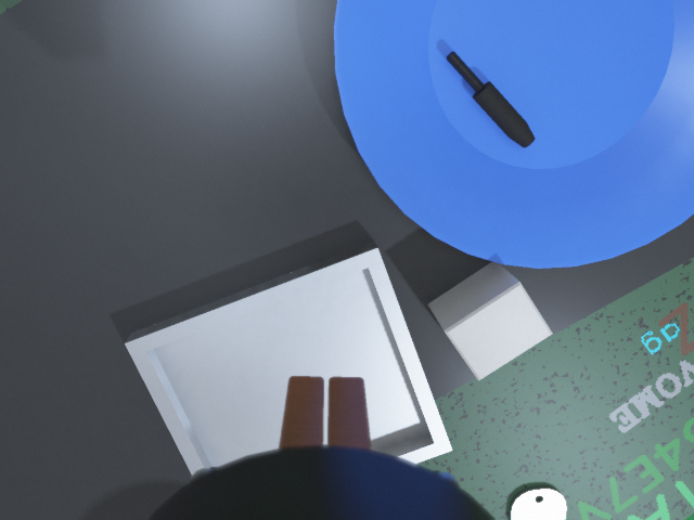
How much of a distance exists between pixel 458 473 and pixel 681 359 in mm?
112

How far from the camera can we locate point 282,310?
0.261 meters

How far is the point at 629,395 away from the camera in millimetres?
289

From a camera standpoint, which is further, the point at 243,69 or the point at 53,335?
the point at 53,335

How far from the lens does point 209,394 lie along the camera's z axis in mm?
268

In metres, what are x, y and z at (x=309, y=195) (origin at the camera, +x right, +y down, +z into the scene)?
(-0.015, -0.026, 0.252)

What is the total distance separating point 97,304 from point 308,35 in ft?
0.449

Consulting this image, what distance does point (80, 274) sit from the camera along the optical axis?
0.252 metres

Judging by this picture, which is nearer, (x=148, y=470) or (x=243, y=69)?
(x=243, y=69)

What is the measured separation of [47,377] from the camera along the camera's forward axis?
0.263 m

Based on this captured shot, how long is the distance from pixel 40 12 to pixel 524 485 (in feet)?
0.933

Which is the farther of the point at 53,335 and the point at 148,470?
the point at 148,470

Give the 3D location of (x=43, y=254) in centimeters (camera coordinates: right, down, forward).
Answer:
(-12.1, -0.2, 24.9)

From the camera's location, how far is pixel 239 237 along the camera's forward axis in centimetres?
25.4

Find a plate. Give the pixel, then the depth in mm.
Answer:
[587, 101], 247 mm

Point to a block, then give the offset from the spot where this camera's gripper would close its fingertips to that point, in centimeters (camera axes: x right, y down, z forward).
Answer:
(489, 319), offset (5.8, -1.6, 8.6)

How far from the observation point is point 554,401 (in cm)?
28.7

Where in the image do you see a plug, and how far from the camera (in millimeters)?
(495,104), 236 millimeters

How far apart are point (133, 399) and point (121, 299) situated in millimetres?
45

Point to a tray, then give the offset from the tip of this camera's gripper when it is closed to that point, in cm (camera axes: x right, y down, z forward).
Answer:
(275, 338), offset (-2.5, -0.5, 11.2)

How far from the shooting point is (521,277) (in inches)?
10.58
